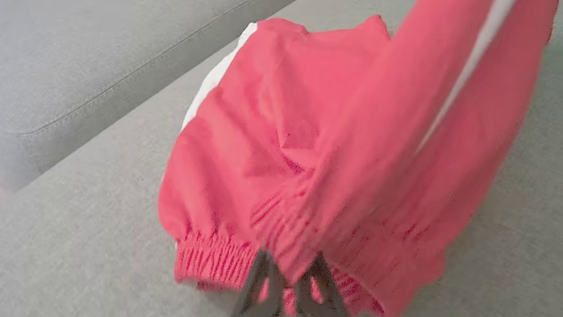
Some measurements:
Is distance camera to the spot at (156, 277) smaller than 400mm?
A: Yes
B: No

A

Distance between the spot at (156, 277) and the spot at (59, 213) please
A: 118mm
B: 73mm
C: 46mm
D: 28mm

A

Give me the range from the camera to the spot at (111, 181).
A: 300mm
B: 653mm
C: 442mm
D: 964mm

A

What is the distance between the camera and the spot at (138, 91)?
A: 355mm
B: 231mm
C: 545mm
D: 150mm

C

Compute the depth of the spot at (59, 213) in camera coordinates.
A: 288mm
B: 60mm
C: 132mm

A

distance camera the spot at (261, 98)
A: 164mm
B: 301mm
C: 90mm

B

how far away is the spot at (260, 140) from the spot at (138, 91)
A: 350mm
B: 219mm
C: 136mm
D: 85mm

A

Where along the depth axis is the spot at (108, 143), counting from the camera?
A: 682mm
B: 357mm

B

